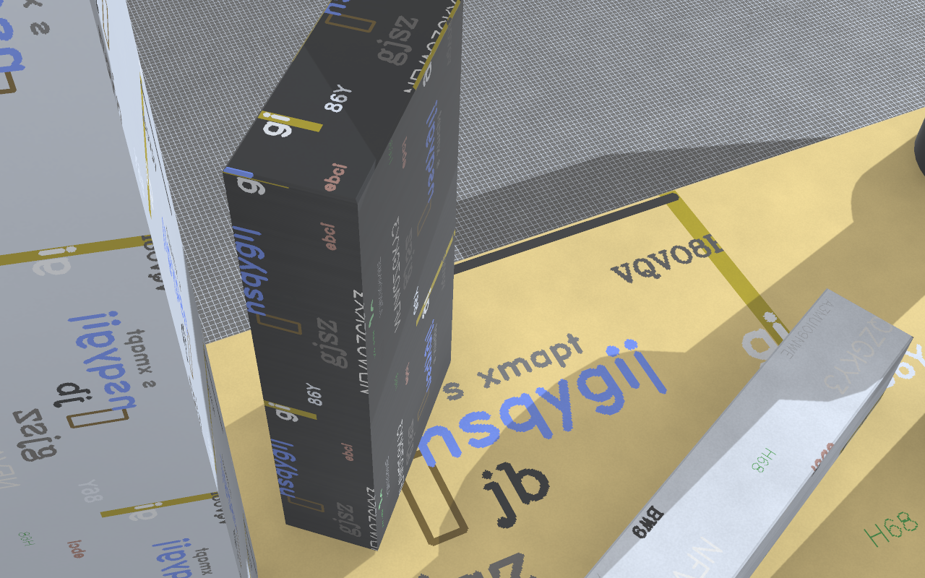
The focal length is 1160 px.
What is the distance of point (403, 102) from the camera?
31.1cm

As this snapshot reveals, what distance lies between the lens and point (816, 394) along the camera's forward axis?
0.426 m

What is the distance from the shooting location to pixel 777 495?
39.8cm

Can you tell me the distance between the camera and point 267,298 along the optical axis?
0.328 m

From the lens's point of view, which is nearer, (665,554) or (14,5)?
(14,5)

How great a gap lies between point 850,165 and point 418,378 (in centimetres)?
27.1

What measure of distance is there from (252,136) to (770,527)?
0.219 m

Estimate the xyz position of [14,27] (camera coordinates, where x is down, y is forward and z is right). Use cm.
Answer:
(-3.9, 17.3, -6.7)

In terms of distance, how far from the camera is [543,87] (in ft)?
6.367

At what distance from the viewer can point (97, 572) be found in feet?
0.981

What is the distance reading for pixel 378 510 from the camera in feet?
1.343

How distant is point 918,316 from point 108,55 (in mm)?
416

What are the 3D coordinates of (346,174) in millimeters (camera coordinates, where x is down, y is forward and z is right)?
(-29, 293, -29)

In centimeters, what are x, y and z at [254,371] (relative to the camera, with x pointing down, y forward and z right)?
(3.4, 47.9, -8.6)

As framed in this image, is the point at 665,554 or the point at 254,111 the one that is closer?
the point at 665,554

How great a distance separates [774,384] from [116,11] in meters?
0.294

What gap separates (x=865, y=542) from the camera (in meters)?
0.436

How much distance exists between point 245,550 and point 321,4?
5.960ft

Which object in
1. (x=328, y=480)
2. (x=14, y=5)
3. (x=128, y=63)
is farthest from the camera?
(x=328, y=480)

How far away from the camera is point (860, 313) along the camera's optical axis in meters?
0.452

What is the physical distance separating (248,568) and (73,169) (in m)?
0.200

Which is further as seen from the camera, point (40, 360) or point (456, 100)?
point (456, 100)

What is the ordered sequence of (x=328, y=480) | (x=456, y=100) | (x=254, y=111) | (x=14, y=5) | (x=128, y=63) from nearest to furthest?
(x=14, y=5) → (x=128, y=63) → (x=456, y=100) → (x=328, y=480) → (x=254, y=111)
